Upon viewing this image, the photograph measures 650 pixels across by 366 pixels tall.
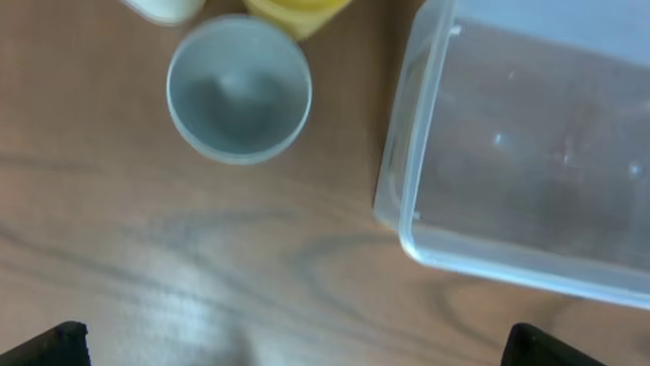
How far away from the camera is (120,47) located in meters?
0.295

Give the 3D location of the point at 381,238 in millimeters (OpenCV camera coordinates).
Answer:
(42, 42, 335)

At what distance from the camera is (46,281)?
0.294m

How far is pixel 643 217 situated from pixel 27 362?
43.3 centimetres

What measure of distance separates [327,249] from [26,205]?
21.9 cm

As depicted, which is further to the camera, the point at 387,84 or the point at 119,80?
the point at 387,84

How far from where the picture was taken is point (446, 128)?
339 millimetres

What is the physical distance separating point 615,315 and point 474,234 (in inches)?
5.69

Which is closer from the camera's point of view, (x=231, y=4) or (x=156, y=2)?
(x=156, y=2)

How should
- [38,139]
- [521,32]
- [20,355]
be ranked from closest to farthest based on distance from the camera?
[20,355] → [38,139] → [521,32]

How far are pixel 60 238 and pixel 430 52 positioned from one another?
0.276m

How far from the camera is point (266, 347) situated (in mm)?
324

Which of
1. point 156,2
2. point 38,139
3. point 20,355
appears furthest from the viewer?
point 38,139

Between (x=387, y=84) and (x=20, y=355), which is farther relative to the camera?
(x=387, y=84)

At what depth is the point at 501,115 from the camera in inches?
13.61

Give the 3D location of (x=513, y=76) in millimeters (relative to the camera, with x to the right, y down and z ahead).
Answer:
(143, -81, 345)

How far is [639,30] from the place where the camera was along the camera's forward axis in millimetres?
308

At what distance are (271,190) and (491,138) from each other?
0.174 metres

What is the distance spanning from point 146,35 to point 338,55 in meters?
0.138

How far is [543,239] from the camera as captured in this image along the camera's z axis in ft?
1.175

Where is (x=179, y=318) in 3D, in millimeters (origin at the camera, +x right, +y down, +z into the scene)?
(-108, 101, 312)

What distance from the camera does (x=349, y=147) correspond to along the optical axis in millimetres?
327

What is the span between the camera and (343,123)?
0.325m
